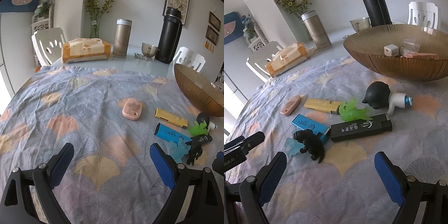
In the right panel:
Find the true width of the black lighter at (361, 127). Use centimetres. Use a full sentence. A gripper closing on the black lighter at (361, 127) needs an opening of about 2.4cm.
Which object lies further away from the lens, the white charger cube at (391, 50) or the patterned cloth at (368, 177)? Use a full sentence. Looking at the white charger cube at (391, 50) and the patterned cloth at (368, 177), the one further back is the white charger cube.
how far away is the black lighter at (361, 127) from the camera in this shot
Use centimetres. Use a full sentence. Measured from the camera, the black lighter at (361, 127) is 15.3cm away.
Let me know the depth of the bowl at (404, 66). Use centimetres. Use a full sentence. The distance from the camera to the bowl at (404, 66) is 12.3cm.
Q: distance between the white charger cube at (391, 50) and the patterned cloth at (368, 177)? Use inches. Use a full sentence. The Euclidean distance from the white charger cube at (391, 50) to the patterned cloth at (368, 177) measures 10.7in.
